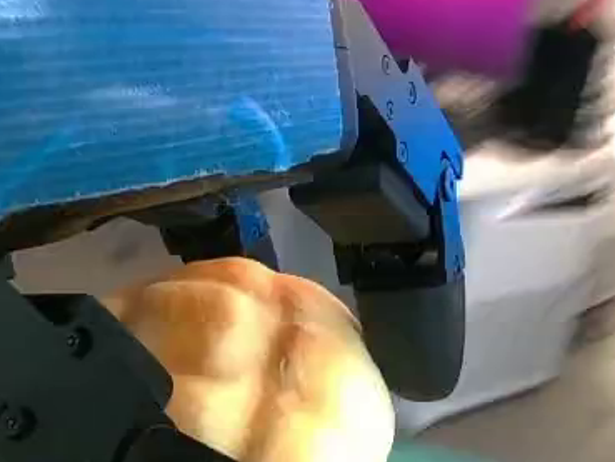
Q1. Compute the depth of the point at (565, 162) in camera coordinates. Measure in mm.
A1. 1633mm.

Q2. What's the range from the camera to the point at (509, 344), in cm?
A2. 174.9cm.

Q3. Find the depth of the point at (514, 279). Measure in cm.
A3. 164.7cm.

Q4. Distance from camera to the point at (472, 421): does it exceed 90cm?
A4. Yep.

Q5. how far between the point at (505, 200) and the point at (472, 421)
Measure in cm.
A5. 61.0cm.

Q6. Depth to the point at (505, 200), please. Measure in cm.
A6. 152.7cm.

